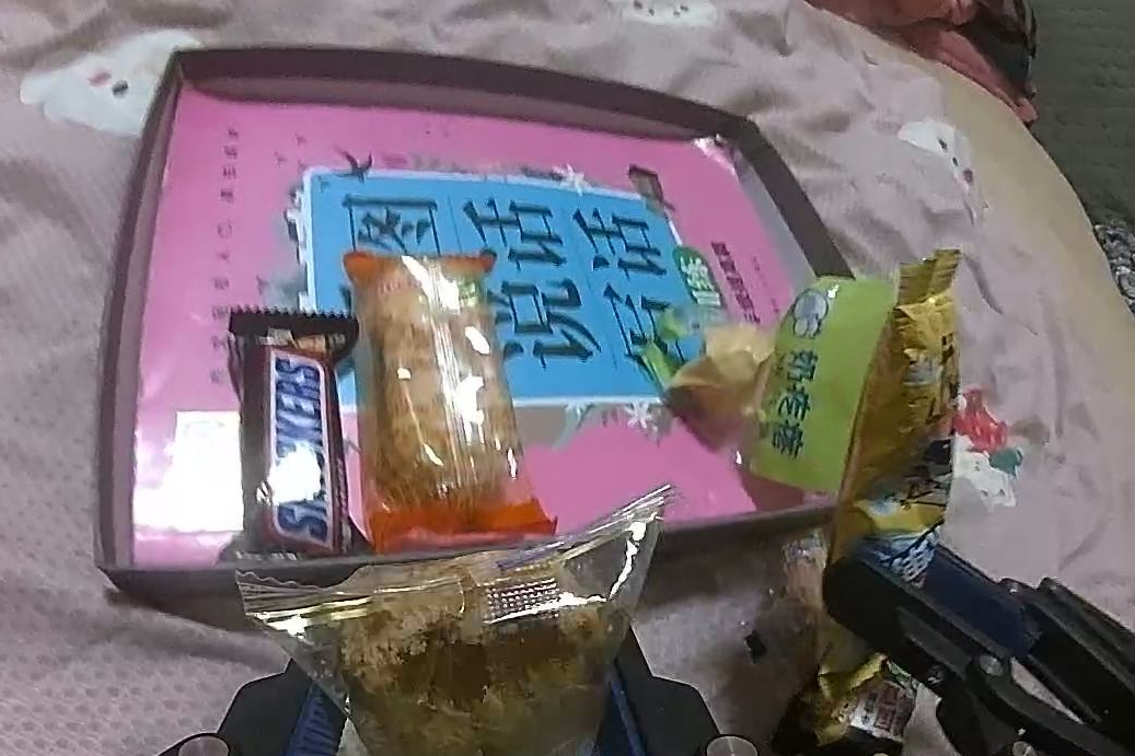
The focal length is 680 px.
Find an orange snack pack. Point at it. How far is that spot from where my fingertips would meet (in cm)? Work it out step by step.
Where the fingertips would meet: pixel (475, 627), depth ≈ 13.1 cm
Orange snack pack: pixel (443, 478), depth ≈ 18.3 cm
Ahead = object depth − fingertip depth = 18.3 − 13.1 = 5.2 cm
Right of the fingertips ≈ -0.9 cm
Down from the fingertips ≈ -2.7 cm
Straight-line distance = √(ahead² + right² + down²) = √(5.2² + (-0.9)² + (-2.7)²) = 5.9 cm
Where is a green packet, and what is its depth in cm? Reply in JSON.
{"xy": [832, 326], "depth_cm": 20.9}
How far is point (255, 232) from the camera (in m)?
0.232
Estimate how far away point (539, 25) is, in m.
0.334
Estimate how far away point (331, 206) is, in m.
0.247
